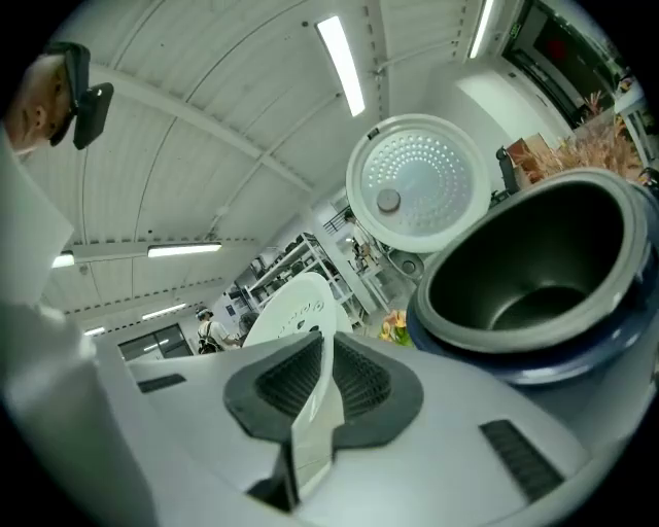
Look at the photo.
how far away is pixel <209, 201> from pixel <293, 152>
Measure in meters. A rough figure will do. approx 1.42 meters
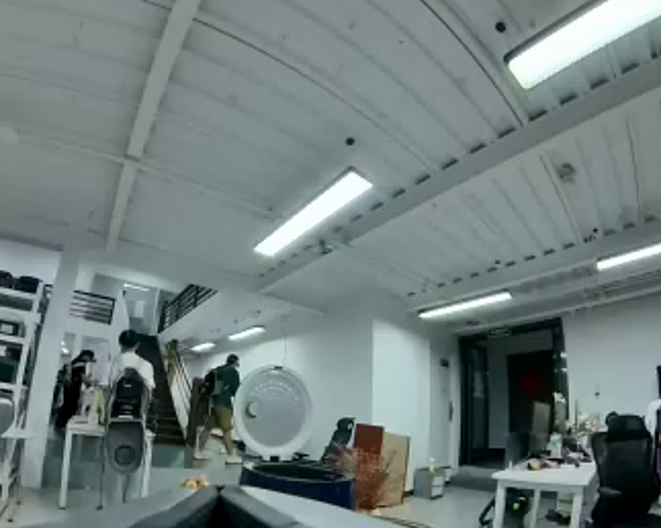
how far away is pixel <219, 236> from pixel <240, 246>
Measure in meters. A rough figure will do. approx 0.28 meters
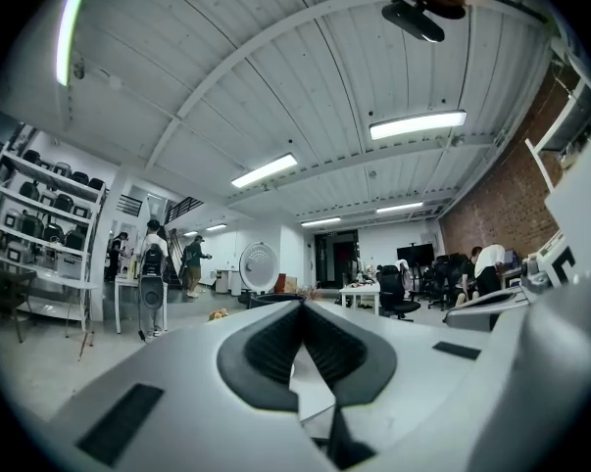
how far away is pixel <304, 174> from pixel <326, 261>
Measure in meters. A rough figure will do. approx 3.51 meters
